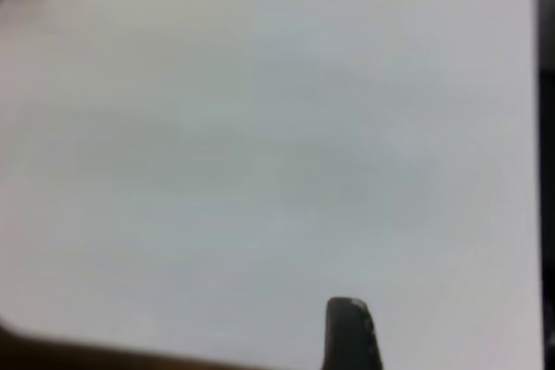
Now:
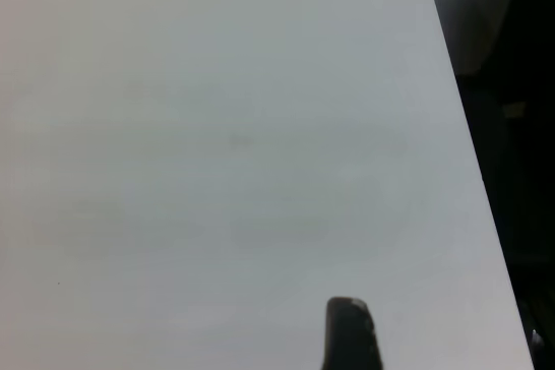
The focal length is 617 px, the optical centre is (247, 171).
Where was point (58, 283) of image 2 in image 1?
[117, 197]
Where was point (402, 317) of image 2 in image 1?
[429, 293]
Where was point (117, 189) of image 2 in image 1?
[184, 121]
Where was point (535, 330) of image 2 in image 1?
[554, 333]
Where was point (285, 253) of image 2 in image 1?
[329, 212]
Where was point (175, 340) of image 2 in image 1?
[214, 270]
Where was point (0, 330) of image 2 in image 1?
[60, 229]
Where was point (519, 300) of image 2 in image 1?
[547, 300]
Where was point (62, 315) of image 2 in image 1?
[116, 227]
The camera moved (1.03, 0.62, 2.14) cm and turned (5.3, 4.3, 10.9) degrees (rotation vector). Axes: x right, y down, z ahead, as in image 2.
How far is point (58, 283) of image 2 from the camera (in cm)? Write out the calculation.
Match in image 1: (117, 197)
Lens distortion: small
Corrected for the turn = (117, 197) rotated by (-5.3, -4.3, -10.9) degrees = (79, 285)
Shift in x = 79 - 58 = 21 px
Pixels from centre = 79 - 247 = -168 px
Depth = (focal length * move right - pixels from centre * move ahead) / shift = (617 * 1.03 - (-168) * 2.14) / 21 = (635.51 - (-359.52)) / 21 = 995.03 / 21 = 47.4 cm
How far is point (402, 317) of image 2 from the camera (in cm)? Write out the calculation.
Match in image 1: (429, 293)
Lens distortion: small
Corrected for the turn = (429, 293) rotated by (-5.3, -4.3, -10.9) degrees = (408, 317)
Shift in x = 408 - 402 = 6 px, too small to triangulate
Estimated depth ≈ 47.4 cm
